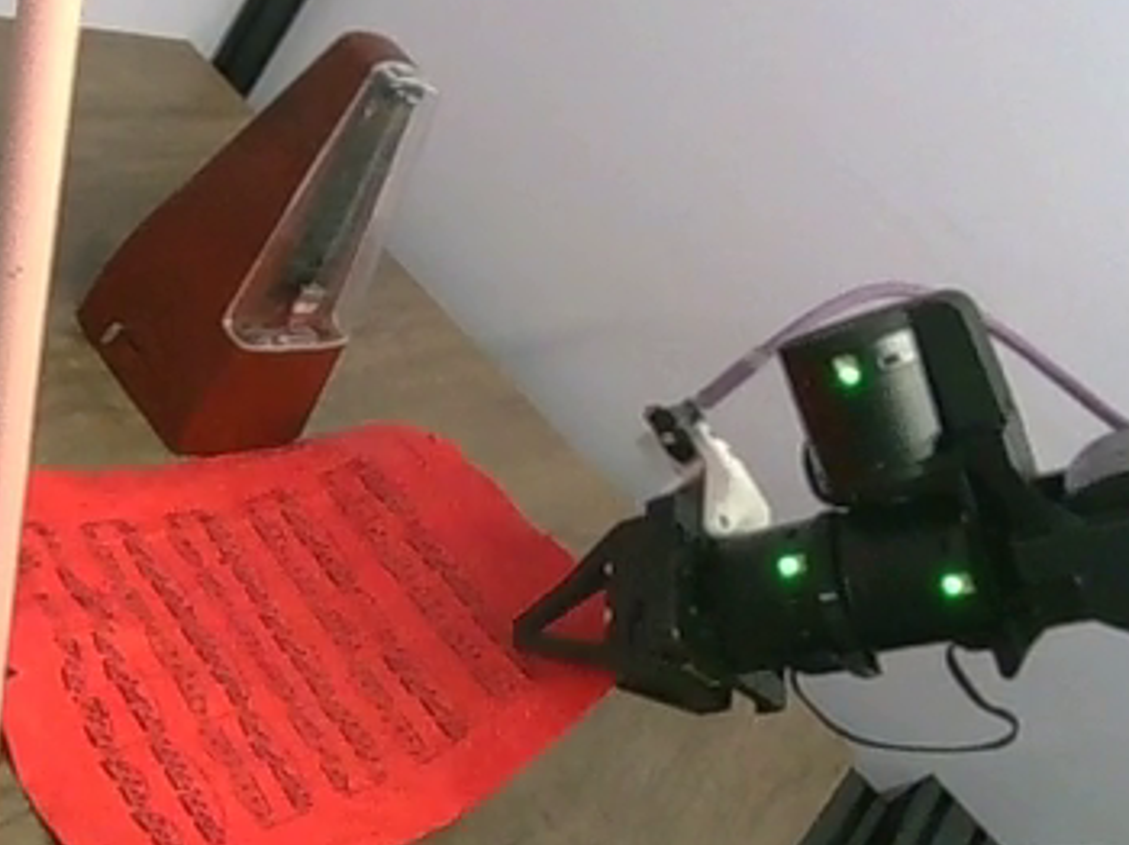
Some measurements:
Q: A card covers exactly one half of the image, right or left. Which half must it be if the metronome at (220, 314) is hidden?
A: Left
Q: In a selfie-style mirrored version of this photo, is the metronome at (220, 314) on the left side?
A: No
